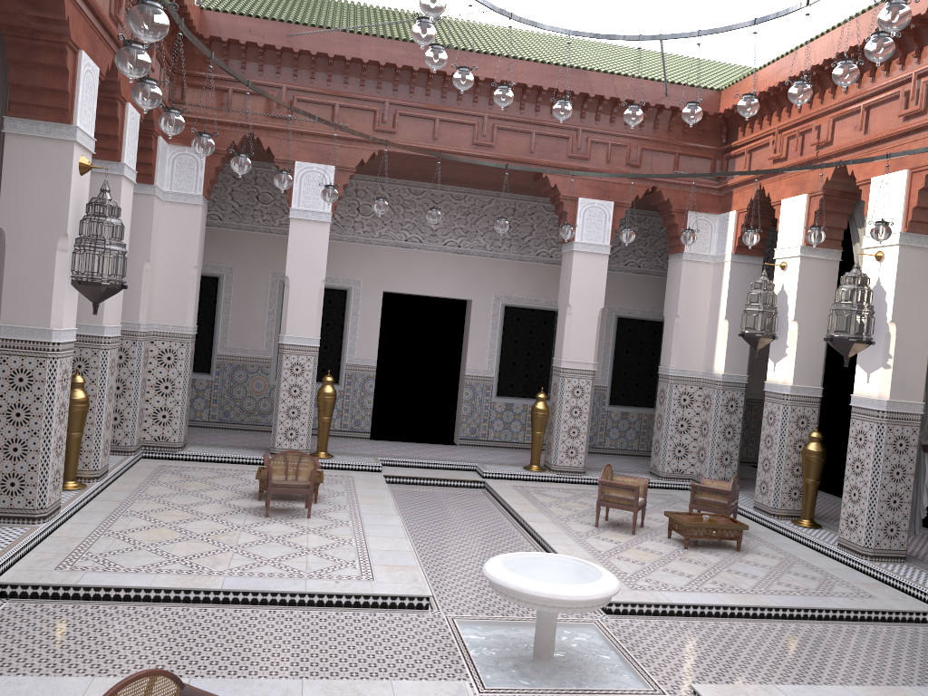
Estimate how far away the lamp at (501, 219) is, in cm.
418.3
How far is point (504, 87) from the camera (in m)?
3.065
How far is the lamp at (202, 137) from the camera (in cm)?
277.8
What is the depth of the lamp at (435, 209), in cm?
406.3
